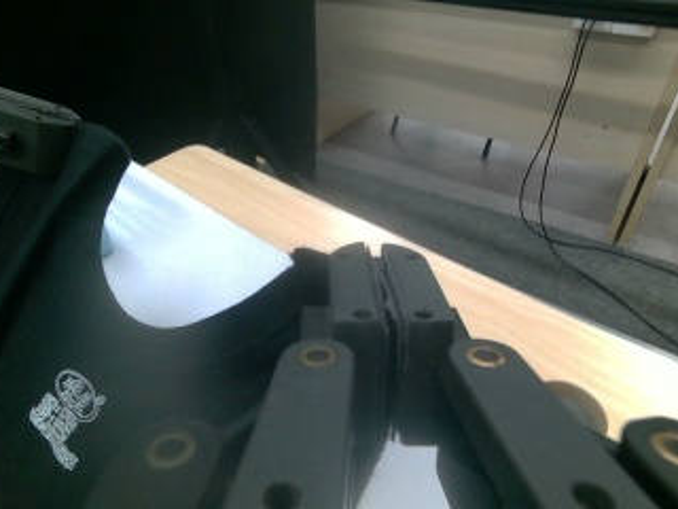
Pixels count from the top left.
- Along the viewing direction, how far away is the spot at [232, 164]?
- ~0.59 m
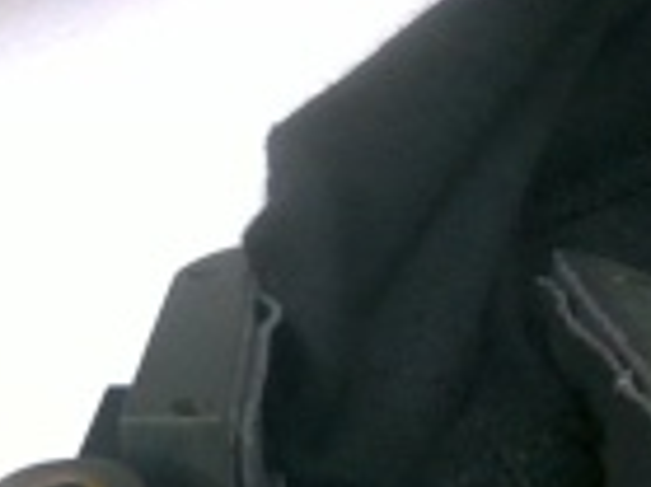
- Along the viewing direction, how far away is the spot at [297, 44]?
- ~0.15 m
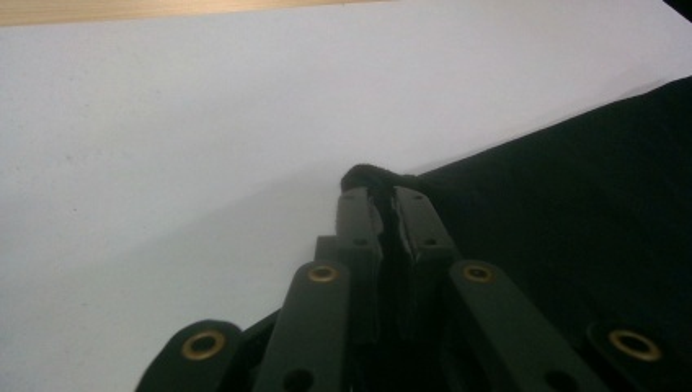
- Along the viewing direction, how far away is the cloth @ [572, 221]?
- ~0.18 m
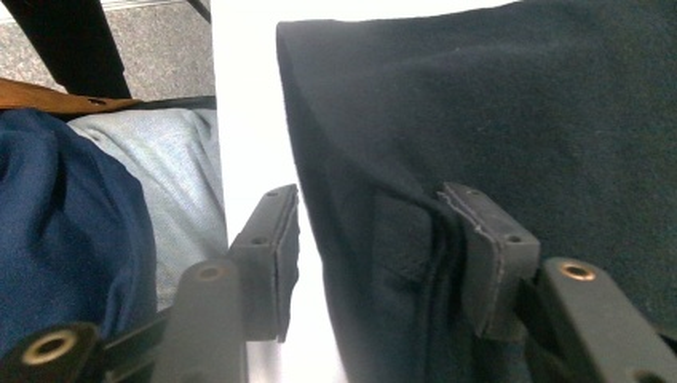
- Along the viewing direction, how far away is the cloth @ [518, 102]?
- ~0.12 m
